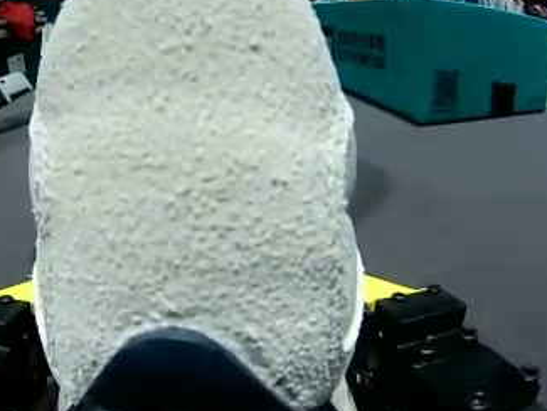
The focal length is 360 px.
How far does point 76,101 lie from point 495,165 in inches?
12.43

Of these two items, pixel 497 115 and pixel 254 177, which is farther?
pixel 497 115

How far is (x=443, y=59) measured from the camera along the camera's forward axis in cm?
34.1

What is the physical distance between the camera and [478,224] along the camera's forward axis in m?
0.195

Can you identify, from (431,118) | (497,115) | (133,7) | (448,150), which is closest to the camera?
(133,7)

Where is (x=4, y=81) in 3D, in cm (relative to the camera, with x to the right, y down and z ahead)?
(-157.2, -69.0, 157.0)

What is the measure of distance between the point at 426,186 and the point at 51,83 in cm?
24.3

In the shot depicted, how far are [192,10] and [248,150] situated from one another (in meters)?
0.029

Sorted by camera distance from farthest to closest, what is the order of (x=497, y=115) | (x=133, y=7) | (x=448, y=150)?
(x=497, y=115), (x=448, y=150), (x=133, y=7)

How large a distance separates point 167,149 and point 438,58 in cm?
37.5

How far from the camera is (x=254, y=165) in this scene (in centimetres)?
6.1

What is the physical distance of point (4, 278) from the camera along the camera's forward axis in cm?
14.4

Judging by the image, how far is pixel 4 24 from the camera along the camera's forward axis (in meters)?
1.510

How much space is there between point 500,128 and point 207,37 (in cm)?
42.2

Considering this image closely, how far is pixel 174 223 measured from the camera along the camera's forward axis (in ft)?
0.188

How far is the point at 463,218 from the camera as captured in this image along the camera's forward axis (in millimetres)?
203

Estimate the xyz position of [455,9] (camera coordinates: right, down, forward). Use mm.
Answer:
(214, -200, 316)

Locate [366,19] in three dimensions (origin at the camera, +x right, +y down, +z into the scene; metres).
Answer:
(0.135, -0.241, 0.425)

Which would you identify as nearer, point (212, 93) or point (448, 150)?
point (212, 93)

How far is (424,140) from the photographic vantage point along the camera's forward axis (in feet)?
1.078

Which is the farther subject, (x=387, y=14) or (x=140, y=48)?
(x=387, y=14)

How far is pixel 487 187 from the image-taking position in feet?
0.776

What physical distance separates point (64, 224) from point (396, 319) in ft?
0.236
